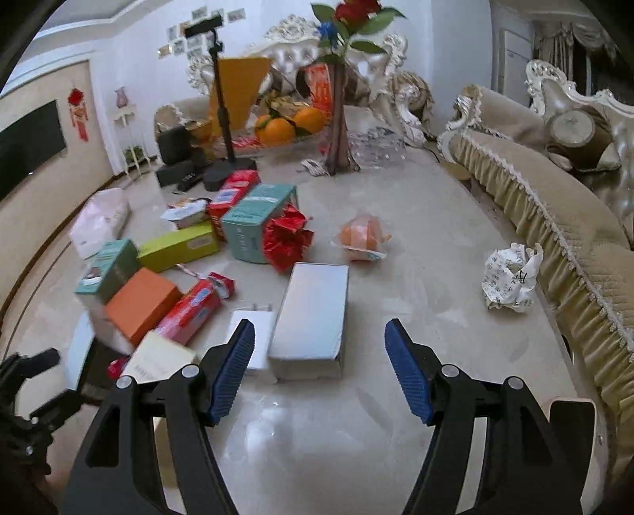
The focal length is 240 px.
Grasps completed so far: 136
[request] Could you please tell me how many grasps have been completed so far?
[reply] So far, 136 grasps have been completed.
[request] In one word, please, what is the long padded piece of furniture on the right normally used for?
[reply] Sitting
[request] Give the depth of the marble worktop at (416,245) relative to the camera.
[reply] About 24.8 centimeters
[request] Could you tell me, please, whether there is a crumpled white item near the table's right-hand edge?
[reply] Yes, there is.
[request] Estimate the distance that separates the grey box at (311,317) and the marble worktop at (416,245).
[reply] About 16.0 centimeters
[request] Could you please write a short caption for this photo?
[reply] A gripper reaches over a cluttered, glossy table in an ornate living room.
